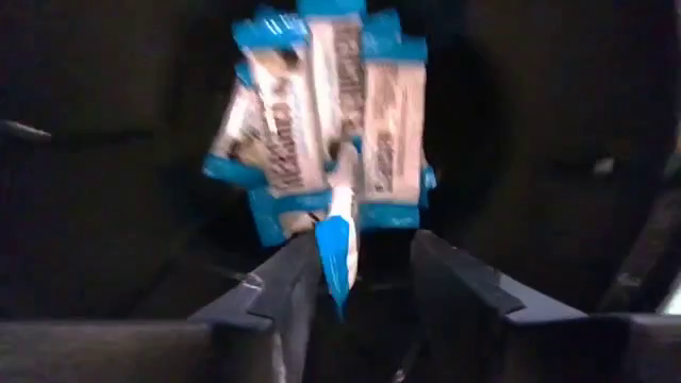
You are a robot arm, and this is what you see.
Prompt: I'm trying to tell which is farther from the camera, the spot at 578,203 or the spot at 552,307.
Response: It would be the spot at 578,203.

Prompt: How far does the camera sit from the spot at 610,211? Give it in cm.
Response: I'd say 10.0 cm.

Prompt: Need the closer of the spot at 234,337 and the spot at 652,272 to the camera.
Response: Looks like the spot at 234,337.

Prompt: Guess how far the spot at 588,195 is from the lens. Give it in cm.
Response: Its depth is about 10.5 cm.

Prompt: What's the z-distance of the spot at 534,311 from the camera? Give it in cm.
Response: About 6.0 cm from the camera.

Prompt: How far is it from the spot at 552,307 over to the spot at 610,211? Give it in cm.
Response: Looks like 5.8 cm.

